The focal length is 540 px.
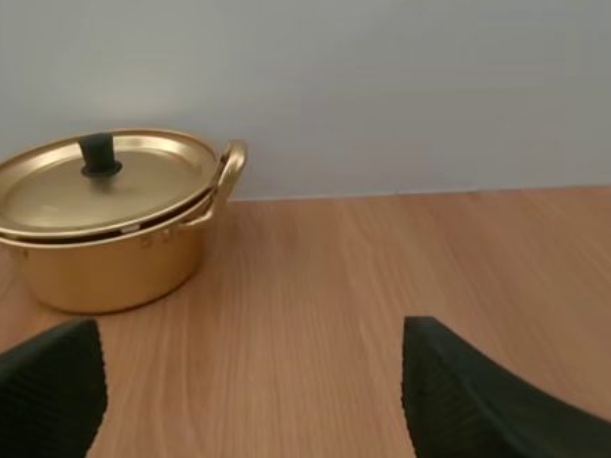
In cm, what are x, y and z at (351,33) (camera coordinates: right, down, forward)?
(3.7, -15.7, 42.5)

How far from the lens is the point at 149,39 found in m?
0.418

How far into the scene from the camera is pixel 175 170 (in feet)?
1.258

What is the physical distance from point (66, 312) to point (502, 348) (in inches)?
11.05

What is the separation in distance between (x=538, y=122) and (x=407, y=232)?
0.535 feet

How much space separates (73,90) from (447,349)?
42.4 cm

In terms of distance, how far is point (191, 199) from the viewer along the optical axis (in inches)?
13.43

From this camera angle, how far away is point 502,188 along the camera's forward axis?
1.673 ft

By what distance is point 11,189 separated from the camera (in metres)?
0.370

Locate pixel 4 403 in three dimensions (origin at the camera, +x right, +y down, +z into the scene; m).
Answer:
(-0.048, 0.028, 0.086)

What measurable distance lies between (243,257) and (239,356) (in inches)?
4.21

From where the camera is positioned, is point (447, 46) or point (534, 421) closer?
point (534, 421)

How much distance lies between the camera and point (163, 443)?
27.3cm

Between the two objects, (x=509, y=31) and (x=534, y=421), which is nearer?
(x=534, y=421)

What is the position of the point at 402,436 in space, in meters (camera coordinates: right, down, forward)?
(0.049, 0.105, 0.275)

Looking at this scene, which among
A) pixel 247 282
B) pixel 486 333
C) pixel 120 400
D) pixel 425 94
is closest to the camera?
pixel 120 400

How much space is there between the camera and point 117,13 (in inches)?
15.99

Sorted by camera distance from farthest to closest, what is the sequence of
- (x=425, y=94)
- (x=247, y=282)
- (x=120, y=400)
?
(x=425, y=94), (x=247, y=282), (x=120, y=400)

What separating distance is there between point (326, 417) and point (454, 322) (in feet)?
0.370

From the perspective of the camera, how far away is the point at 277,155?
0.477 metres

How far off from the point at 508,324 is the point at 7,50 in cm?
42.4

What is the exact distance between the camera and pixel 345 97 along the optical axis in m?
0.453
